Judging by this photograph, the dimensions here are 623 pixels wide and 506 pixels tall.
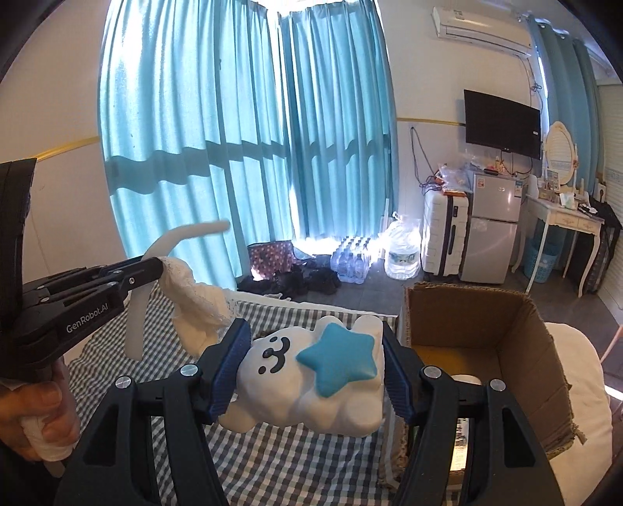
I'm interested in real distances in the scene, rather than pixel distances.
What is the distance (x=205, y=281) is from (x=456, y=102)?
2134 millimetres

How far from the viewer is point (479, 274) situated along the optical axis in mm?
1450

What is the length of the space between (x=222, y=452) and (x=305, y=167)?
2.08 meters

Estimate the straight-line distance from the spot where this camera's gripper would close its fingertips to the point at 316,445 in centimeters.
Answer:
27.3

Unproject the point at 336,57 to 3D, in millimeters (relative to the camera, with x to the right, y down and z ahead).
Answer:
(207, -1708, 1466)

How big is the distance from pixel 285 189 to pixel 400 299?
4.338 feet

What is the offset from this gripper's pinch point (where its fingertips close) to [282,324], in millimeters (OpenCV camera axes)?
(-63, 99, 381)

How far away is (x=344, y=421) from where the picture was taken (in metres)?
0.07

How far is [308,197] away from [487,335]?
1976 mm

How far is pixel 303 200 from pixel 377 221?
699 millimetres

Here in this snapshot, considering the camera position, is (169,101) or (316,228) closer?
(169,101)

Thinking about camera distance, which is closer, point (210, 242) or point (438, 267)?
point (210, 242)

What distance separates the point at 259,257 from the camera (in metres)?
1.77

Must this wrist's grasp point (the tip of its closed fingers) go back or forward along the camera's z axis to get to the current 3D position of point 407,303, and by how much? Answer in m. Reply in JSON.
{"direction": "forward", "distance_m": 0.179}

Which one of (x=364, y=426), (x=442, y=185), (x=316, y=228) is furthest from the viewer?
(x=316, y=228)

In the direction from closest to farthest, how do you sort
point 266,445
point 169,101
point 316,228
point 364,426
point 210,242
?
1. point 364,426
2. point 266,445
3. point 169,101
4. point 210,242
5. point 316,228

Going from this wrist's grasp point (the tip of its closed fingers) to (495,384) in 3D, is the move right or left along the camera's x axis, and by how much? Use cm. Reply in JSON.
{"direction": "right", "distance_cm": 6.5}

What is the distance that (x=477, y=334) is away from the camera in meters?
0.34

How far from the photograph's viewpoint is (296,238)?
230.6 cm

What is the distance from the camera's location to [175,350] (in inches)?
18.10

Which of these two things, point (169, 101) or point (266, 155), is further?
point (266, 155)

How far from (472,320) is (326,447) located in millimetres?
309

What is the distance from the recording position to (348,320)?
486 millimetres

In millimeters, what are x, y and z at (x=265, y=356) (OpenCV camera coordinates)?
(-18, 38, 90)

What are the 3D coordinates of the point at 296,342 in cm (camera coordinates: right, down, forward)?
(-0.6, 3.3, 9.4)

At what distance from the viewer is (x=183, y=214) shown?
1.05m

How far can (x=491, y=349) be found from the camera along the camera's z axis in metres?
0.35
